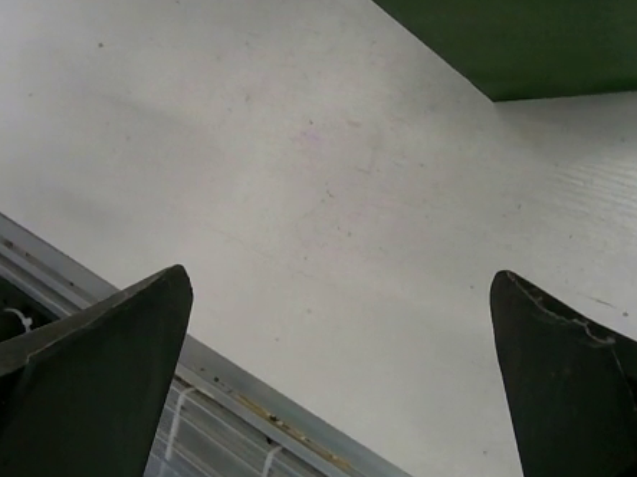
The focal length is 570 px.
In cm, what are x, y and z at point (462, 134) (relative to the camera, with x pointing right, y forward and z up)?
(9.4, 35.9, 6.8)

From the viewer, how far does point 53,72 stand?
603mm

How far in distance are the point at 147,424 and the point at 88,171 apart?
49.1cm

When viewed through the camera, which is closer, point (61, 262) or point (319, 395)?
point (319, 395)

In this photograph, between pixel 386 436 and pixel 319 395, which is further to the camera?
pixel 319 395

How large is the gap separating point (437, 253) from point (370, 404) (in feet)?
0.384

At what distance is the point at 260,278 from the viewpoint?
1.474ft

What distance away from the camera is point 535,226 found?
0.333m

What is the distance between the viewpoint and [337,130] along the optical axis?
1.350 feet

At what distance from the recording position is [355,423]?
40.2 cm

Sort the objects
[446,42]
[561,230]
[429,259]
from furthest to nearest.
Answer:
[429,259], [561,230], [446,42]

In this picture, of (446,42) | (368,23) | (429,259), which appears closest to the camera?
(446,42)

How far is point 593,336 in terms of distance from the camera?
0.095m

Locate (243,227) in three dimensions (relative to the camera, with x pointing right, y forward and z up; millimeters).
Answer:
(-59, 459, 9)

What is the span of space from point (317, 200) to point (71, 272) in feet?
0.991

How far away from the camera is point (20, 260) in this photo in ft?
2.086

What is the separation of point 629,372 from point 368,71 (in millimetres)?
347

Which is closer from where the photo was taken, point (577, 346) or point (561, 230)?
point (577, 346)

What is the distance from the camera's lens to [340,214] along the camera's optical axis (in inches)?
16.12

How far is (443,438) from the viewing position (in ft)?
1.199

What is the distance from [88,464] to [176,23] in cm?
47.2

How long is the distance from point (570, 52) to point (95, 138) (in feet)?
1.512

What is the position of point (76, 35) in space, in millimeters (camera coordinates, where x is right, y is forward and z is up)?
(-245, 582, 207)
